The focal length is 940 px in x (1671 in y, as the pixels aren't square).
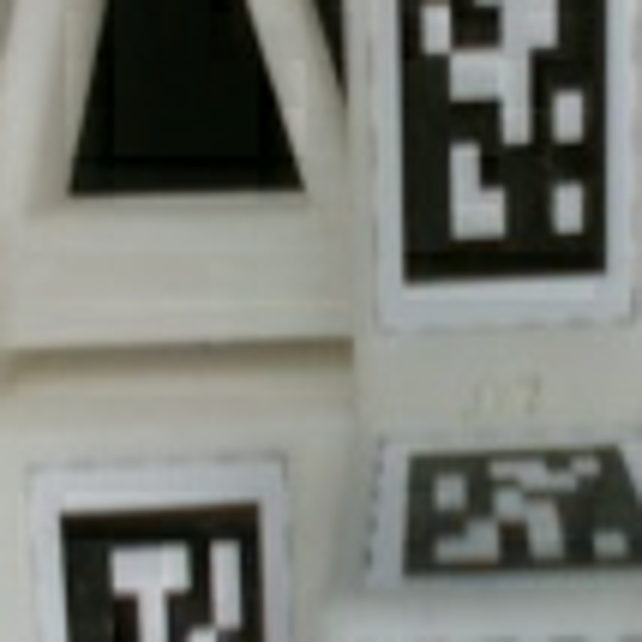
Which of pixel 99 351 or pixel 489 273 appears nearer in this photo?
pixel 489 273

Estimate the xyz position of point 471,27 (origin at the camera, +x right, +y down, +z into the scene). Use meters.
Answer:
(0.013, -0.014, 0.082)

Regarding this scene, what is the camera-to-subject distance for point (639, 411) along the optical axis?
8.5 cm

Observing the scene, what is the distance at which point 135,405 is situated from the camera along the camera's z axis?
10.1 cm

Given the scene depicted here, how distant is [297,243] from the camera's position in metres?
0.102

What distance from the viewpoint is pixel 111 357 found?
10.5cm

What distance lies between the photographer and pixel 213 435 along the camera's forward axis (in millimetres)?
98

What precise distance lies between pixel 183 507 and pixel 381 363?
23 millimetres

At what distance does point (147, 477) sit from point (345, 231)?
0.080ft

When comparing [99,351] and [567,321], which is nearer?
[567,321]

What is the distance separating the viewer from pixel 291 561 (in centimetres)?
9.8

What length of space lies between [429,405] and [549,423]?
0.44 inches

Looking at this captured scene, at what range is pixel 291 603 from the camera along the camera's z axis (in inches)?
3.89

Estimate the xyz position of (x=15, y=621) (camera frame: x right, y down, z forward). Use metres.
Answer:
(-0.028, 0.016, 0.093)

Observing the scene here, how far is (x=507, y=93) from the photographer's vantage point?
0.270ft

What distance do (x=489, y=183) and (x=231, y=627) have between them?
0.126 feet

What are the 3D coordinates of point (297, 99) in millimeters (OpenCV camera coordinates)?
(-2, -13, 102)

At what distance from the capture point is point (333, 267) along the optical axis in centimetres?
10.2

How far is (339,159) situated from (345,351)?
1.2 centimetres

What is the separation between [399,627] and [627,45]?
0.135 feet
